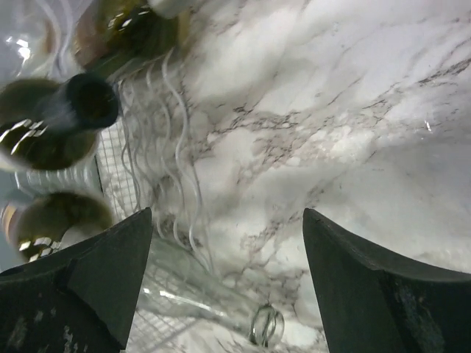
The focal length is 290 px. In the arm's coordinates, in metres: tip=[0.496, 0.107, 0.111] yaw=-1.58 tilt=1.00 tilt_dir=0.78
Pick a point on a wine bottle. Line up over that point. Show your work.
Wine bottle: at (120, 33)
Going straight down, the gripper lands at: (327, 183)
Gap right in the image ≈ -0.169 m
Gap up in the image ≈ 0.123 m
Image right, in the arm's axes = (cos(yaw), sin(yaw)) = (cos(-1.58), sin(-1.58)) = (-0.009, -1.000)
Image up, in the arm's axes = (-sin(yaw), cos(yaw)) = (1.000, -0.009)
Move = gap right * image right + gap up * image up = -0.169 * (-0.009, -1.000) + 0.123 * (1.000, -0.009) = (0.125, 0.168) m
Target = tip + move = (0.496, 0.107) + (0.125, 0.168) = (0.621, 0.275) m
Length of the move = sqrt(0.125^2 + 0.168^2) = 0.209 m
Lined up to begin with (within 0.02 m)? 0.209 >= 0.02, so no
